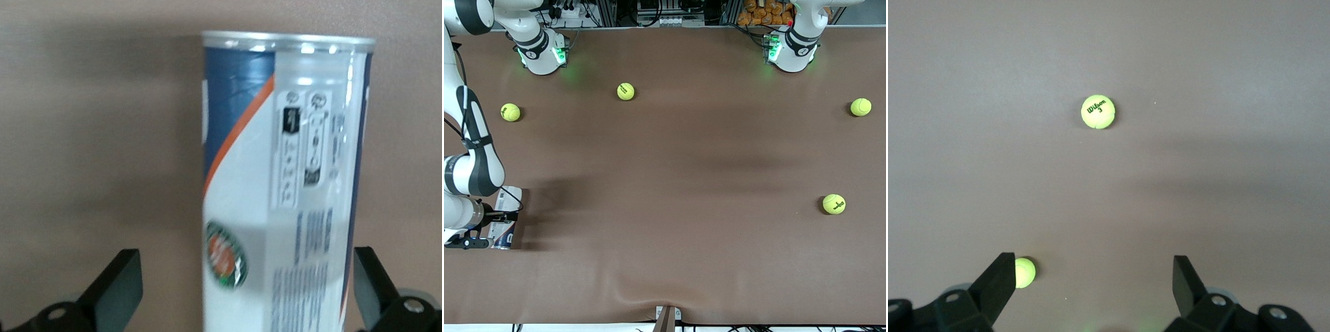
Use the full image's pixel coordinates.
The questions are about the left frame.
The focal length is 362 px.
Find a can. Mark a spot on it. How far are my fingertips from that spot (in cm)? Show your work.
Where the fingertips would meet: pixel (248, 254), depth: about 16.4 cm
Can: pixel (284, 177), depth: about 14.2 cm
Forward = object depth - fingertip depth = 14.2 - 16.4 = -2.2 cm
Right of the fingertips: about 1.6 cm
Down from the fingertips: about -3.8 cm
Total distance = sqrt(forward^2 + right^2 + down^2) = sqrt((-2.2)^2 + 1.6^2 + (-3.8)^2) = 4.7 cm
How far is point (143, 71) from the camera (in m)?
0.20
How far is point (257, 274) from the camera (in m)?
0.15
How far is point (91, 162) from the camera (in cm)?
21.3
